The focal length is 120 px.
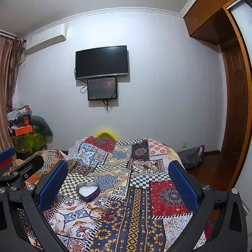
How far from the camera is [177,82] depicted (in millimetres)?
1531

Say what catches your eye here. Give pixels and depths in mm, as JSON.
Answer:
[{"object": "box", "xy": [88, 190], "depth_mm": 430}]

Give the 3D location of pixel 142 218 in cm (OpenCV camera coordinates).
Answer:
(5.5, 27.4, 27.5)

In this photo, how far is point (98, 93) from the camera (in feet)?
4.918

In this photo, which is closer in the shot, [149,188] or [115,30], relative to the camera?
[149,188]

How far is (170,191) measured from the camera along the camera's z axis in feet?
1.334

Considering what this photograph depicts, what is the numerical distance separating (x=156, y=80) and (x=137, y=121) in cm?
63.1

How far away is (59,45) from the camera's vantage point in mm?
1380

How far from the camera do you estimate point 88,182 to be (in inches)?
19.85

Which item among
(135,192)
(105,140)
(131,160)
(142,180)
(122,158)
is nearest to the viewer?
(135,192)

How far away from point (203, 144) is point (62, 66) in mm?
2599

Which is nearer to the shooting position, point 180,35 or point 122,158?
point 122,158

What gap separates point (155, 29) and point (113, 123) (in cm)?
160.6

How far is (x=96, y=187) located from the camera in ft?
1.483

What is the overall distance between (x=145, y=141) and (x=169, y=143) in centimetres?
88.9

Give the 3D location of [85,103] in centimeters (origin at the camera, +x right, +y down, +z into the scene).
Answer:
(-56.6, -31.7, 159.8)

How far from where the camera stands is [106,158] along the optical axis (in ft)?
2.663

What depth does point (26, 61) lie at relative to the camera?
1397mm
